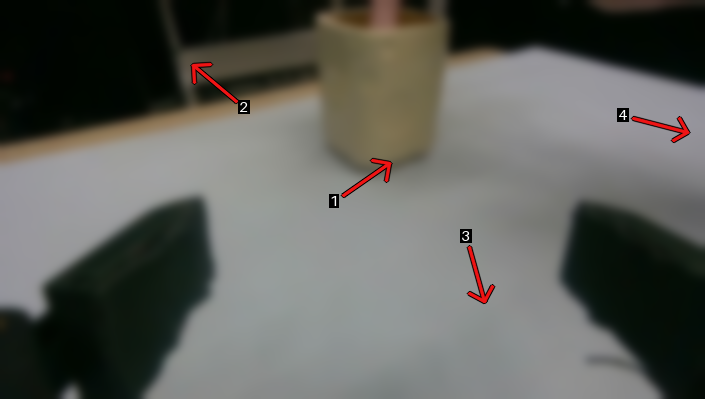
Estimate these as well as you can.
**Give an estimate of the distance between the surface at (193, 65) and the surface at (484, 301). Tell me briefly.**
Close to 1652 mm.

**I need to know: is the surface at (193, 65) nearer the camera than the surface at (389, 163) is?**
no

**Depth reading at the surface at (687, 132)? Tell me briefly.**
Maybe 363 mm.

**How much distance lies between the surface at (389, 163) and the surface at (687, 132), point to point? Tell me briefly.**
Approximately 317 mm.

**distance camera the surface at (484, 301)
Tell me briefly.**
Looks like 199 mm.

